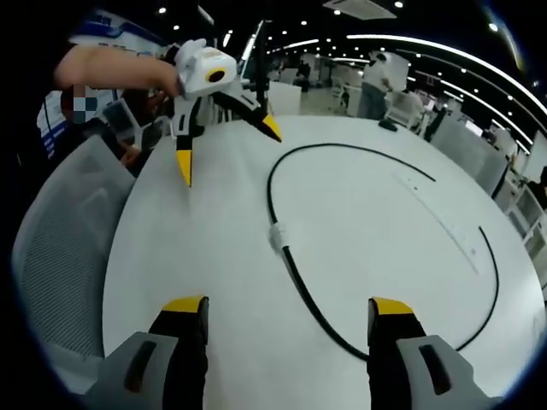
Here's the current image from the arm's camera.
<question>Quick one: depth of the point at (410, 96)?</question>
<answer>roughly 1766 millimeters</answer>
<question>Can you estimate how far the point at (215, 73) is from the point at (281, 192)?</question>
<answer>roughly 206 millimeters</answer>
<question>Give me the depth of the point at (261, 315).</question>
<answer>roughly 153 millimeters</answer>
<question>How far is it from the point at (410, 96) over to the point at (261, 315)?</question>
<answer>roughly 3134 millimeters</answer>
